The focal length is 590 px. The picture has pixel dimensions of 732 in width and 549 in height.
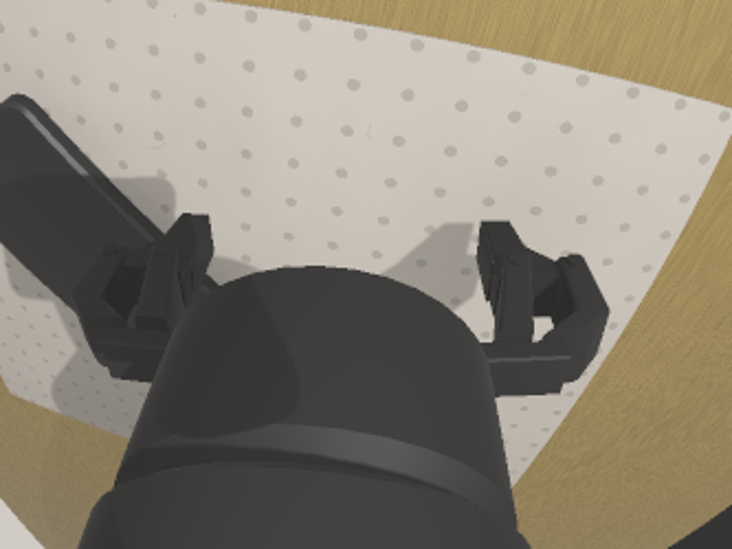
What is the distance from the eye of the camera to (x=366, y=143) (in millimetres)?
168

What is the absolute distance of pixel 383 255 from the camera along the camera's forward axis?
7.79 inches

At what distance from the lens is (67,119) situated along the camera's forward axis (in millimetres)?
179

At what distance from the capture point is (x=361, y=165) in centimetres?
17.4

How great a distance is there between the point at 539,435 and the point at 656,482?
9.5 centimetres

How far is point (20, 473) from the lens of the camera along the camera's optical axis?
0.471m

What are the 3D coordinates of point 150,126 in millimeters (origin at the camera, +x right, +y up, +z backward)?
(-69, 45, -175)

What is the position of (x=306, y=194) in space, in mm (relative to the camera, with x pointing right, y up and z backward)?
(-19, 25, -185)

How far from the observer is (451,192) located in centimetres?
17.5

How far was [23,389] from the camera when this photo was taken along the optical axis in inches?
13.14

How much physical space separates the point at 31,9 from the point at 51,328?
17.1cm

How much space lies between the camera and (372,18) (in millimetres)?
142

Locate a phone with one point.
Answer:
(47, 198)
